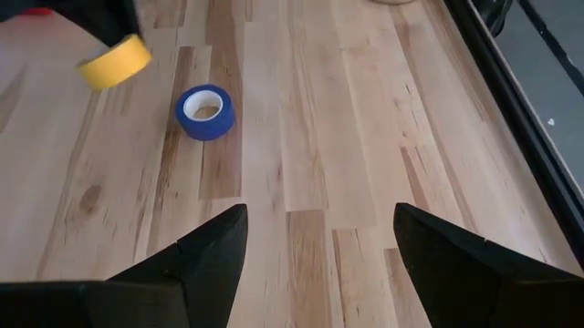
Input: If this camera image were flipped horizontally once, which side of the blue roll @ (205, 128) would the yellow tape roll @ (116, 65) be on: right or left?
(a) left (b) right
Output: (b) right
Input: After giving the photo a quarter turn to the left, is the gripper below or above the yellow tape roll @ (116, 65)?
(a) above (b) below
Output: (a) above
